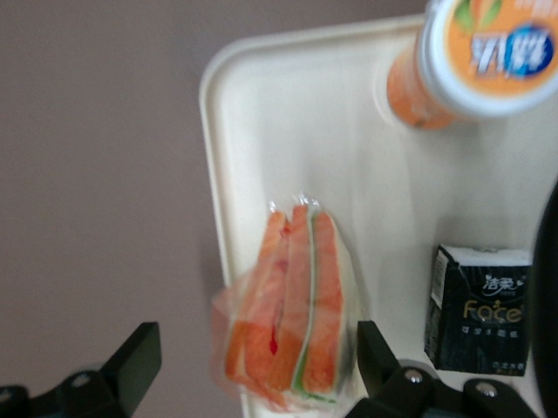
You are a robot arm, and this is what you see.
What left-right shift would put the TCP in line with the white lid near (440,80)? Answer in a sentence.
The left-right offset of the white lid near (440,80) with respect to the end effector is 2.7 in right.
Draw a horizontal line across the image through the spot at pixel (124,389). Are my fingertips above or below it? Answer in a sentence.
In the image, the fingertips are above the spot at pixel (124,389).
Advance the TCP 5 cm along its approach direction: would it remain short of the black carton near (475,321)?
no
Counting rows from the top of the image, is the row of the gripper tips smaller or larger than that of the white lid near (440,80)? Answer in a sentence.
The row number is larger for the gripper tips.
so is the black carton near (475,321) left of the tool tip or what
no
